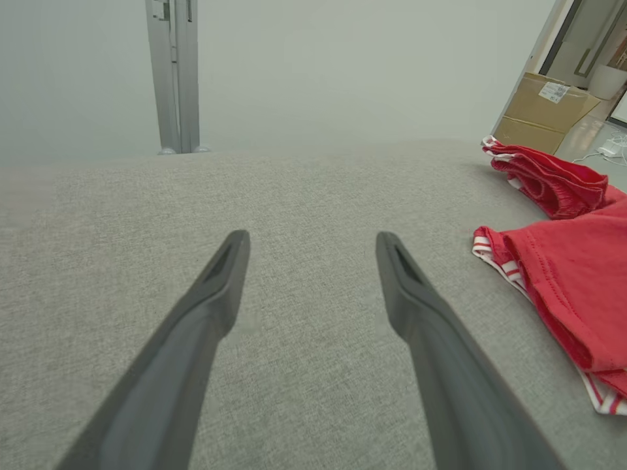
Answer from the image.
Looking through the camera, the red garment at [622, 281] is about 23 cm away.
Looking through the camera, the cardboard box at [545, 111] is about 115 cm away.
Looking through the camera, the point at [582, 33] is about 370 cm away.
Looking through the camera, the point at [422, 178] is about 39 cm away.
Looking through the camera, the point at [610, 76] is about 372 cm away.
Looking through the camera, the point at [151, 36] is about 49 cm away.
